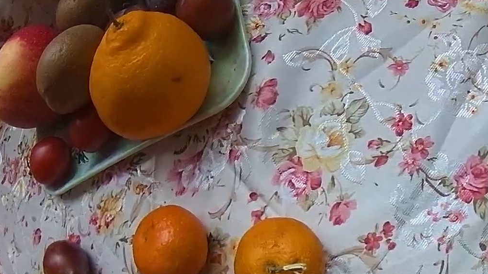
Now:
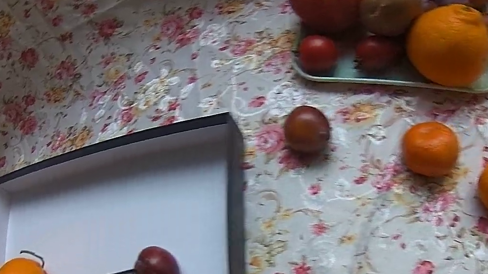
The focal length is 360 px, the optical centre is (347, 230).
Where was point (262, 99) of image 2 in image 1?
[38, 232]
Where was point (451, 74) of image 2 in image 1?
[151, 126]
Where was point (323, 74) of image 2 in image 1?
[65, 181]
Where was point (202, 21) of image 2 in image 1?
out of view
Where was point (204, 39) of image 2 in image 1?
out of view
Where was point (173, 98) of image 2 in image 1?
out of view
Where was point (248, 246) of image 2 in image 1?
out of view
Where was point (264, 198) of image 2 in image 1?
out of view
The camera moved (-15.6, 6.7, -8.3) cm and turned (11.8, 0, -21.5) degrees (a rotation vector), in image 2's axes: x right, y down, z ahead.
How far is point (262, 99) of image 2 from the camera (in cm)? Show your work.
In image 1: (38, 232)
Lens distortion: too large to triangulate
Depth ≈ 28.8 cm
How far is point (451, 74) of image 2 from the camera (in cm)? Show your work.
In image 1: (151, 126)
Lens distortion: too large to triangulate
Depth ≈ 24.8 cm
